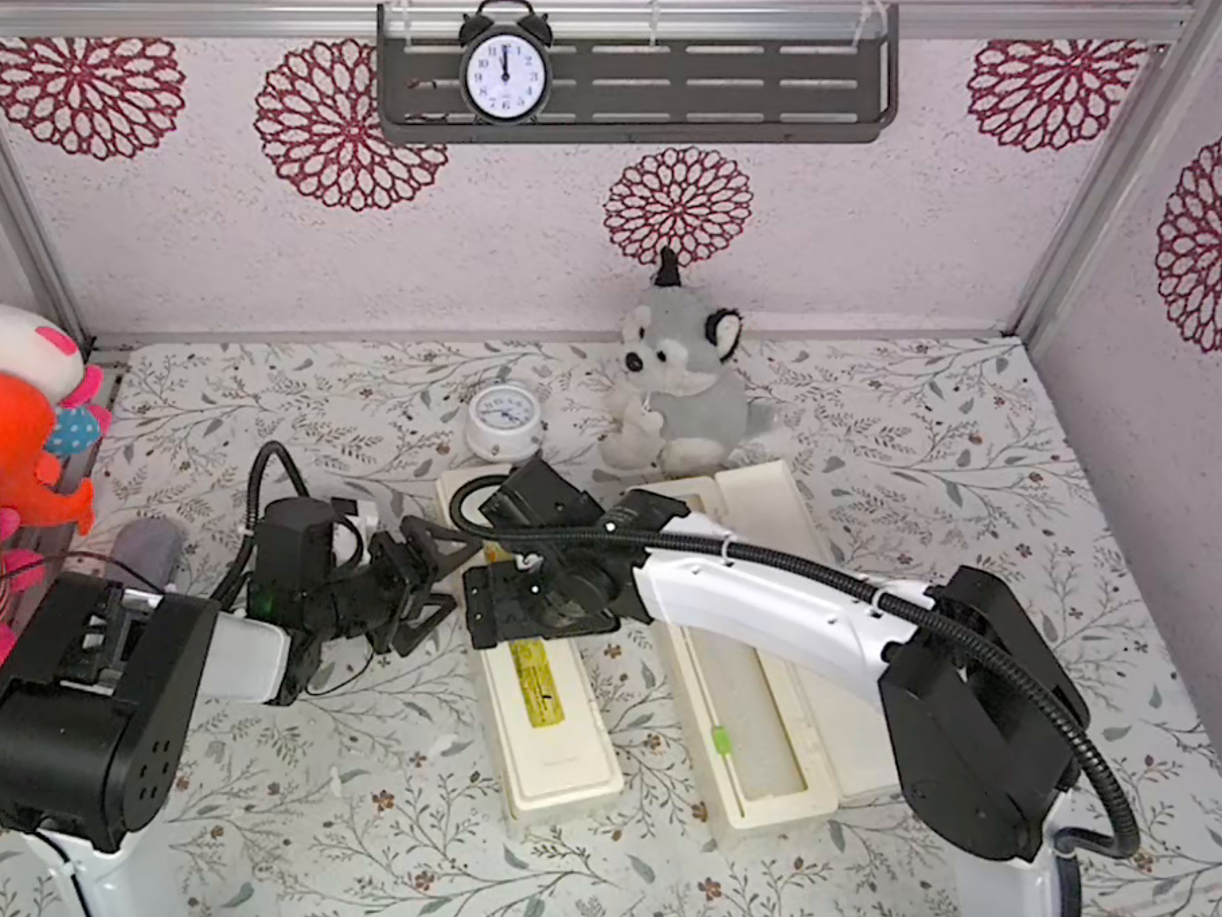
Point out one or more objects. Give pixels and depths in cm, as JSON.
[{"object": "white pink plush top", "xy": [22, 343], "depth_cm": 96.5}, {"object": "black alarm clock", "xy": [503, 61], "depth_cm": 91.1}]
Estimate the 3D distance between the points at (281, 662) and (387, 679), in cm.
24.8
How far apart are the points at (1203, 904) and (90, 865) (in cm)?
86.2
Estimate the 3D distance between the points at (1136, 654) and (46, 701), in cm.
96.6
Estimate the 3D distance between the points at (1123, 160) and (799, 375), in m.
0.401
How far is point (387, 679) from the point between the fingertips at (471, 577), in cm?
12.6
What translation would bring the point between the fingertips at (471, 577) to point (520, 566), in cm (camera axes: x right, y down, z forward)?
4.6, -2.7, -12.5
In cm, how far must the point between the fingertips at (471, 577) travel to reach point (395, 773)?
18.9
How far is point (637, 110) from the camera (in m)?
0.957
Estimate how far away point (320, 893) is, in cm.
83.5
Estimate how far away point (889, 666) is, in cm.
50.7
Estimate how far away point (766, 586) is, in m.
0.582
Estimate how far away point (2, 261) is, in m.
1.126
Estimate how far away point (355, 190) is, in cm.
112.6
